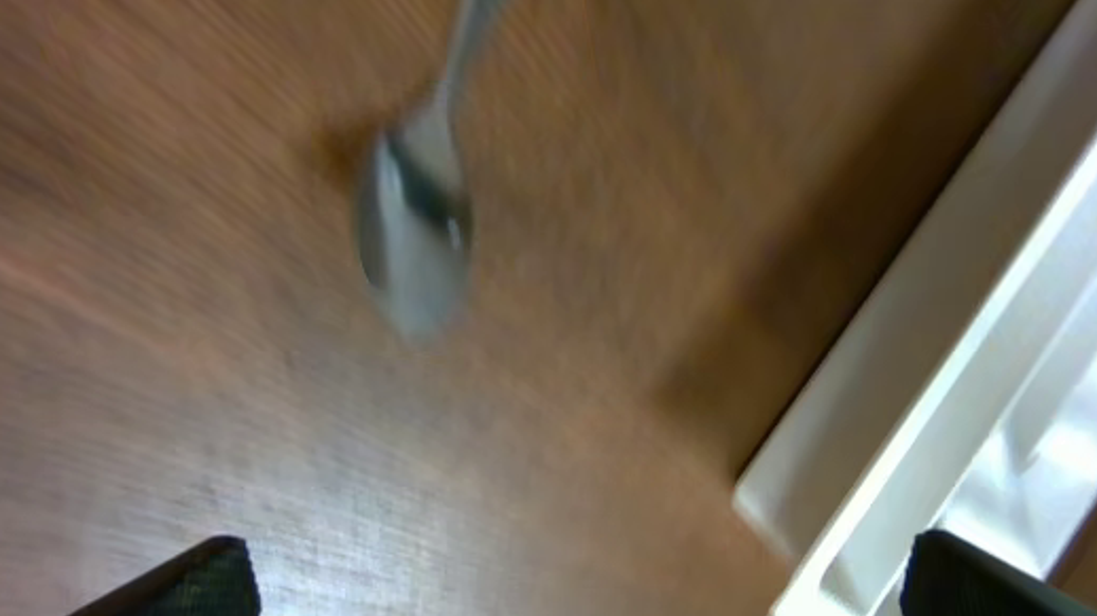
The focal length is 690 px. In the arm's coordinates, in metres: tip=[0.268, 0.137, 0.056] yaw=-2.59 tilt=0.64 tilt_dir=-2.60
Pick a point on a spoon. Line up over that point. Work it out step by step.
Spoon: at (416, 219)
Spot straight below the gripper: (380, 363)
Offset right in the picture ≈ 0.007 m
Offset up in the picture ≈ 0.034 m
Picture right, in the arm's axes = (cos(yaw), sin(yaw)) = (cos(-2.59), sin(-2.59)) = (-0.852, -0.524)
Picture up, in the arm's axes = (-sin(yaw), cos(yaw)) = (0.524, -0.852)
Move = offset right · picture right + offset up · picture up = 0.007 · (-0.852, -0.524) + 0.034 · (0.524, -0.852) = (0.012, -0.033) m
New position = tip + move = (0.268, 0.137) + (0.012, -0.033) = (0.280, 0.104) m
Length of the move = √(0.012² + (-0.033)²) = 0.035 m
Lined up to begin with (within 0.02 m)? 0.035 ≥ 0.02, so no
